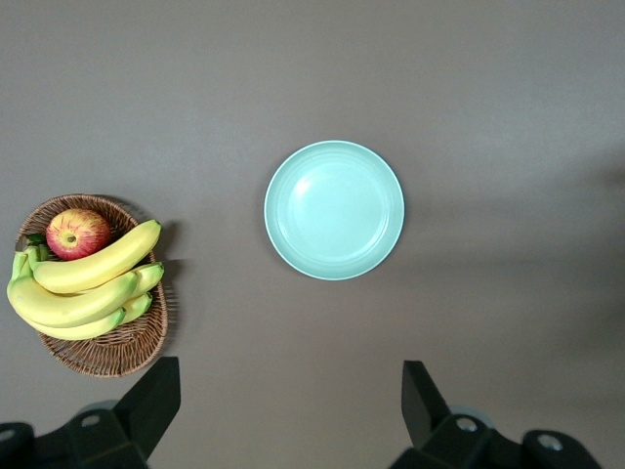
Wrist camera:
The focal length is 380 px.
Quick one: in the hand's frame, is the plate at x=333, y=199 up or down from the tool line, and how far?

3.3 inches up

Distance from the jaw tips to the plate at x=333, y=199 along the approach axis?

15.7 inches

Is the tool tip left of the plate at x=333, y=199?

yes

